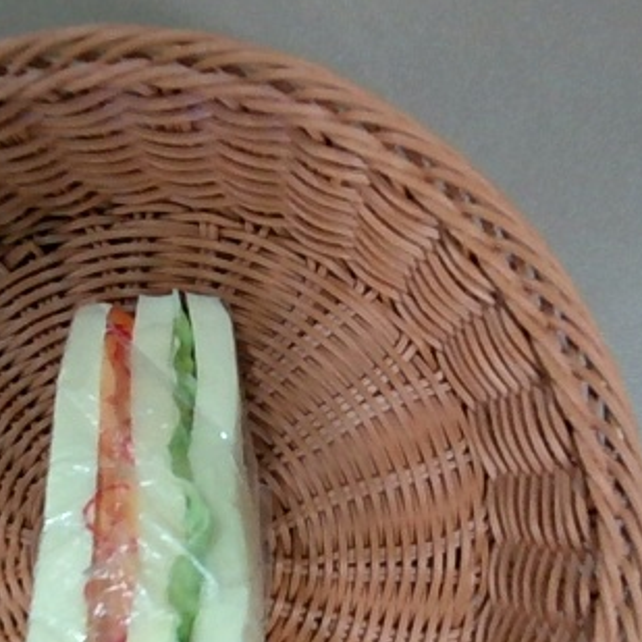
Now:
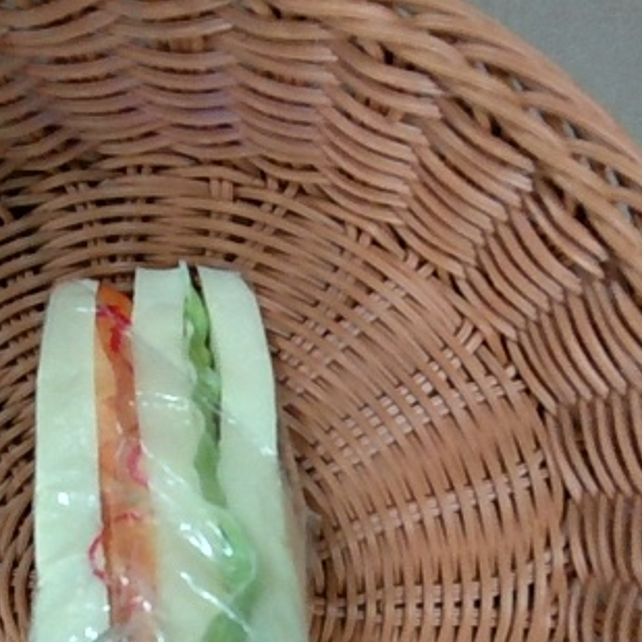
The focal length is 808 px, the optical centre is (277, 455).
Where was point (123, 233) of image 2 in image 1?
[130, 265]
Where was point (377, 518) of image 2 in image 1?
[333, 493]
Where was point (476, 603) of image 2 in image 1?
[414, 563]
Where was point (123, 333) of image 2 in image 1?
[125, 346]
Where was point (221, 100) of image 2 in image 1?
[206, 165]
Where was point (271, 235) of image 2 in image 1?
[247, 267]
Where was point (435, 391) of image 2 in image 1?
[378, 391]
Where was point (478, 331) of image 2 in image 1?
[413, 343]
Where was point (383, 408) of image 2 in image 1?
[337, 405]
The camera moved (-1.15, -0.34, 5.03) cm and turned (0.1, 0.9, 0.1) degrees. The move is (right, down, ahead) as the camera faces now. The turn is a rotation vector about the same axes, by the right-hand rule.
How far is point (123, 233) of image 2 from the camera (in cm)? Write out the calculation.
Same point in image 1: (130, 265)
Lens distortion: small
Without the rotation = (130, 265) rotated by (-0.1, -0.9, -0.1) degrees = (117, 266)
Parallax in y = 266 - 233 = 33 px
Pixels from centre = 266 - 455 = -189 px
Depth = (focal length * move down - pixels from centre * move ahead) / parallax = (808 * (-0.34) - (-189) * 5.03) / 33 = (-274.72 - (-950.67)) / 33 = 675.95 / 33 = 20.5 cm
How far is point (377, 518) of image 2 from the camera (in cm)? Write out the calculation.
Same point in image 1: (333, 493)
Lens distortion: small
Without the rotation = (333, 493) rotated by (-0.1, -0.9, -0.1) degrees = (320, 494)
Parallax in x = 320 - 377 = -57 px
Pixels from centre = 320 - 277 = 43 px
Depth = (focal length * move right - pixels from centre * move ahead) / parallax = (808 * (-1.15) - 43 * 5.03) / (-57) = (-929.2 - 216.29) / (-57) = -1145.49 / (-57) = 20.1 cm
